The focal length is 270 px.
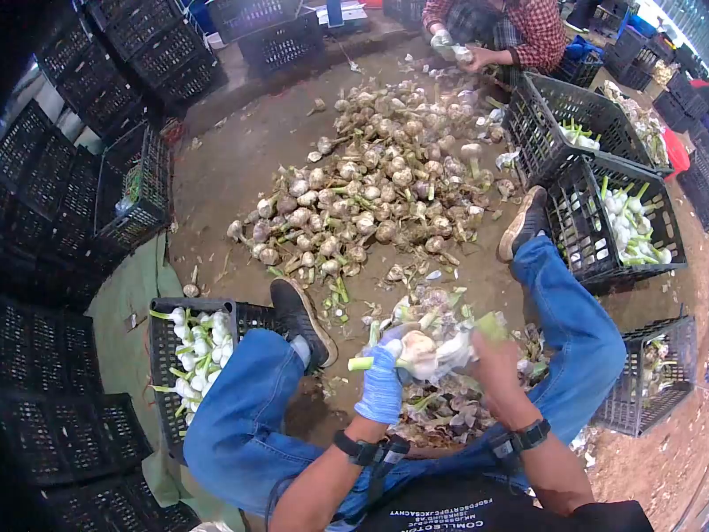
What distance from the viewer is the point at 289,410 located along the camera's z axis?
0.687 m

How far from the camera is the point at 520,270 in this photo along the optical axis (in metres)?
0.608

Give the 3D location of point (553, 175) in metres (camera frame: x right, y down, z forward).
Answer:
(0.560, -0.268, 0.597)

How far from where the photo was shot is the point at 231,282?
2.609 feet

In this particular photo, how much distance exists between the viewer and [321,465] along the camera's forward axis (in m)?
0.285

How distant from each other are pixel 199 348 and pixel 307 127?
2.692ft

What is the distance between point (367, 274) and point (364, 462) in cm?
49.1

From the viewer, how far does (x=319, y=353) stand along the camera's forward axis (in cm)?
64.3

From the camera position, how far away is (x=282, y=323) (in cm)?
64.9

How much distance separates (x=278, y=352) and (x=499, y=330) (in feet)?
1.384

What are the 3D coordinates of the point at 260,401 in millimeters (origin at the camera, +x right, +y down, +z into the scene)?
(-165, 227, 404)

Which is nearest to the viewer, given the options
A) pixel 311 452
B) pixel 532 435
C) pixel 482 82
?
pixel 532 435

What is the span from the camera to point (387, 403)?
0.316m

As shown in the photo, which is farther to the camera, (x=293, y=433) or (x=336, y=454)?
(x=293, y=433)

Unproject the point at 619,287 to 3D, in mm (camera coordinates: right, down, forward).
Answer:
(906, 70, 604)

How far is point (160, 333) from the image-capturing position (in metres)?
0.575

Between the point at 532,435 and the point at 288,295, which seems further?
the point at 288,295

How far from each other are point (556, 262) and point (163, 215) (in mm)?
1262

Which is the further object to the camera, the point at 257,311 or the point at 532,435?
the point at 257,311

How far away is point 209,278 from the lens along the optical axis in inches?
31.82

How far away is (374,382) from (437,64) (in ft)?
4.598

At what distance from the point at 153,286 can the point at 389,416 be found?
90.5 cm

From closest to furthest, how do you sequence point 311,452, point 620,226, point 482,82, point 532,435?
point 532,435 < point 311,452 < point 620,226 < point 482,82
